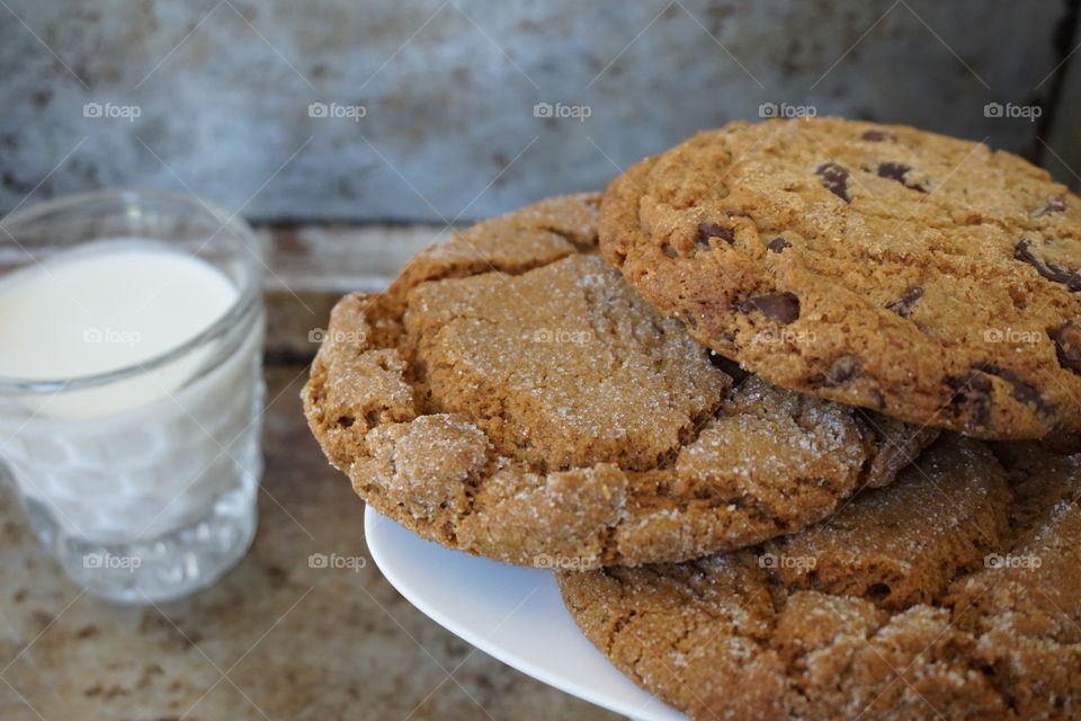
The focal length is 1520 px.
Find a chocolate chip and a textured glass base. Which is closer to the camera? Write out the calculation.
Chocolate chip: pixel (1017, 386), depth: about 23.5 cm
Textured glass base: pixel (155, 555), depth: about 34.5 cm
Compare the depths: 23.5 < 34.5
Closer: chocolate chip
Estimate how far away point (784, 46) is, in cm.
36.3
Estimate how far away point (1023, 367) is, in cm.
23.6
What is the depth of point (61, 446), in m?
0.31
